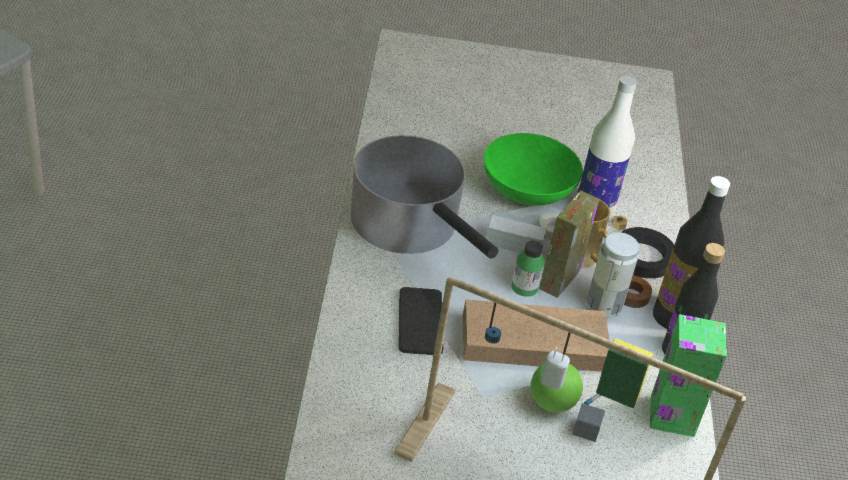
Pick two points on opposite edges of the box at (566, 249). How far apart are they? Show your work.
Physical size ≈ 19.2 cm
Endpoints: (554, 296), (582, 191)
Size in pixels = √((582 - 554)² + (296 - 191)²) = 109 px
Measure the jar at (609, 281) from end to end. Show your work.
Physical size ≈ 14.2 cm
Endpoints: (601, 310), (625, 234)
Size in pixels = √((625 - 601)² + (310 - 234)²) = 80 px
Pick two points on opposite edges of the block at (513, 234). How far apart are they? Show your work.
Physical size ≈ 10.3 cm
Endpoints: (487, 228), (543, 242)
Size in pixels = √((543 - 487)² + (242 - 228)²) = 58 px
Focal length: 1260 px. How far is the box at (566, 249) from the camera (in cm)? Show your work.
Depth = focal length × physical size / size in pixels = 1260 × 19.2 / 109 = 221.9 cm
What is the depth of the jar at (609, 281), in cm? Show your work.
Depth = focal length × physical size / size in pixels = 1260 × 14.2 / 80 = 223.7 cm
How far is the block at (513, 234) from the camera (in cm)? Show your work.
Depth = focal length × physical size / size in pixels = 1260 × 10.3 / 58 = 223.8 cm
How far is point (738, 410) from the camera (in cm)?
164.7
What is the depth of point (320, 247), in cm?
338.6
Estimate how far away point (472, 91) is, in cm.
264.0
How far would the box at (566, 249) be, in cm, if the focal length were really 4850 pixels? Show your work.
Depth = focal length × physical size / size in pixels = 4850 × 19.2 / 109 = 854.3 cm
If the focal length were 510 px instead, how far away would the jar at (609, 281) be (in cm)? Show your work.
Depth = focal length × physical size / size in pixels = 510 × 14.2 / 80 = 90.5 cm
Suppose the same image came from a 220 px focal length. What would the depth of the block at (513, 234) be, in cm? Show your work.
Depth = focal length × physical size / size in pixels = 220 × 10.3 / 58 = 39.1 cm
